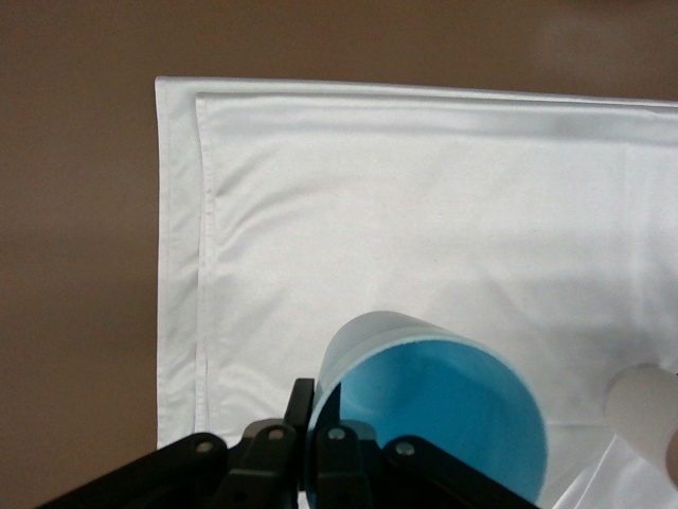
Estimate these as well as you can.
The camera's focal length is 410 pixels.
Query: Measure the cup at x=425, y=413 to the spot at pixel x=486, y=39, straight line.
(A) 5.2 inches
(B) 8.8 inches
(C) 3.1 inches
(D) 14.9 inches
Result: D
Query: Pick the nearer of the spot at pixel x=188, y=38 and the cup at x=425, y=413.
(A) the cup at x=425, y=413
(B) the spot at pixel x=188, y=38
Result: A
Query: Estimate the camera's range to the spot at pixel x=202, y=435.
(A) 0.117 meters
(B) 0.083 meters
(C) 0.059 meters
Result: A
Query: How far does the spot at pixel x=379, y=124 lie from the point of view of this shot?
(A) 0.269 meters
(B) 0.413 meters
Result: B
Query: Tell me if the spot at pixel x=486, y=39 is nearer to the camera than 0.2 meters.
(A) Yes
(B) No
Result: B
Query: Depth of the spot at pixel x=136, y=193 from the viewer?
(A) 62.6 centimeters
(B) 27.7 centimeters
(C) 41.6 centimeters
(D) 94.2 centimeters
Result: C
